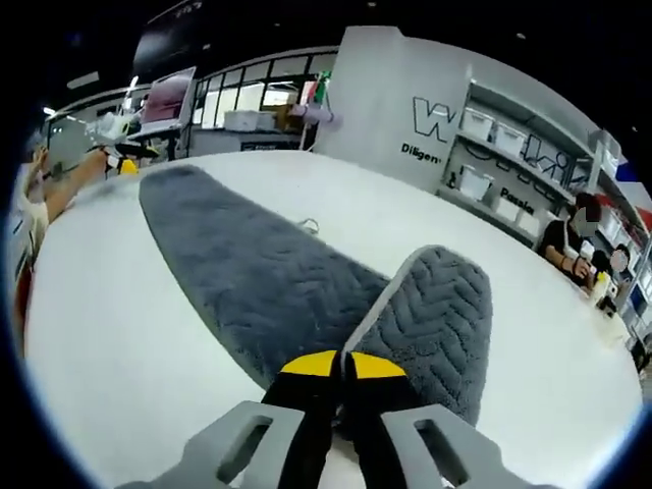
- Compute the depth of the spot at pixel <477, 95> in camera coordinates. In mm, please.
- approximately 1395 millimetres
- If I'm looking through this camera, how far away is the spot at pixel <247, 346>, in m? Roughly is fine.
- approximately 0.14 metres
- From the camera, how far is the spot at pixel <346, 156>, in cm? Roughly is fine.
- approximately 259 centimetres
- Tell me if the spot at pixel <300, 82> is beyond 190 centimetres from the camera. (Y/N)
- Y
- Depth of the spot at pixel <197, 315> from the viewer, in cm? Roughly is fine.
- approximately 15 centimetres
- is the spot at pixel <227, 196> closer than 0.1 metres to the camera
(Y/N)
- N
